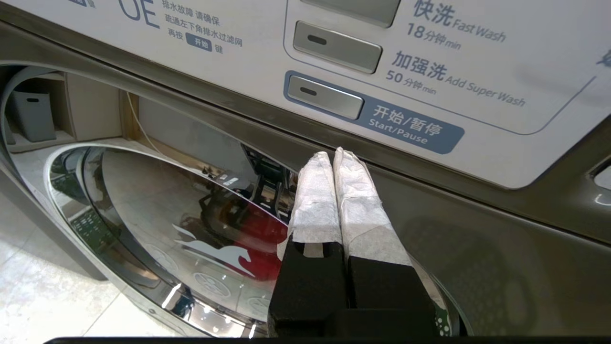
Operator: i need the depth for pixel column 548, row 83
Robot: around 4.1 inches
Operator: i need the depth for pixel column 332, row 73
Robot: around 5.1 inches
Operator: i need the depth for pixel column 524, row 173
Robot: around 5.2 inches
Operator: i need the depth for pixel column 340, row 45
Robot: around 4.7 inches
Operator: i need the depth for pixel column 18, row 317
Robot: around 31.5 inches
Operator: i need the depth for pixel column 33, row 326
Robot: around 31.2 inches
